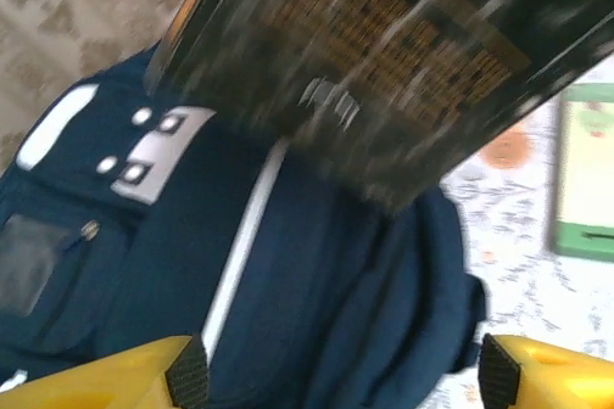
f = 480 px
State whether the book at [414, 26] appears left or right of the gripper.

Right

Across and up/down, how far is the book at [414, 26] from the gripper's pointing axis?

Right by 3.0 cm, up by 4.6 cm

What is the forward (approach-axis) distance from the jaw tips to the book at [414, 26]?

12.9 cm

